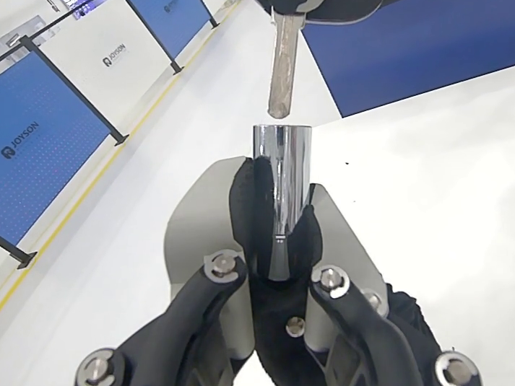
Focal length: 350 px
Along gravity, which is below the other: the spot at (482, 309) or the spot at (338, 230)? the spot at (482, 309)
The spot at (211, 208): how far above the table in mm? roughly 298 mm
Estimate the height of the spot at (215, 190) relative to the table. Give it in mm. roughly 298 mm
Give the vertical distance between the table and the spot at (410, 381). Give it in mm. roughly 274 mm
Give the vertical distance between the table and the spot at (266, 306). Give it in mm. roughly 267 mm
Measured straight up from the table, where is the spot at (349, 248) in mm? roughly 272 mm
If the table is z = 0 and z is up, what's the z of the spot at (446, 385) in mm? roughly 266 mm
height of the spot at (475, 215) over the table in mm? roughly 0 mm
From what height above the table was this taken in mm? roughly 348 mm
